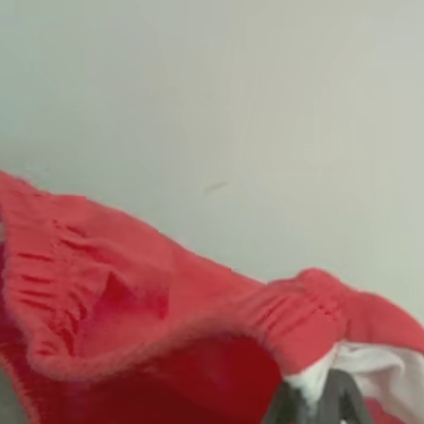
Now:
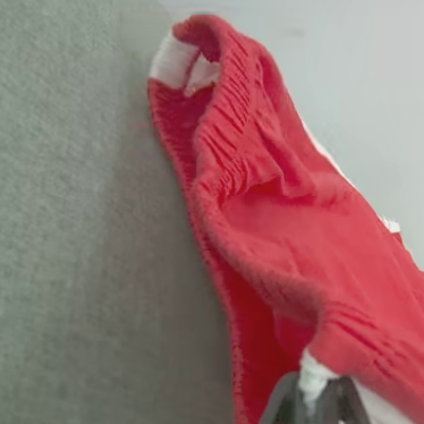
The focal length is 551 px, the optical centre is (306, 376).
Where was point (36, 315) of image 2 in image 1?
out of view
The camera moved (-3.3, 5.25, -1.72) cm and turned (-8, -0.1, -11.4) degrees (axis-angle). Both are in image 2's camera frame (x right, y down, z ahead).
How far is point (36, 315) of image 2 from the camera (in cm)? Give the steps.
Same point in image 1: out of view, so can't triangulate
Estimated depth ≈ 13.3 cm
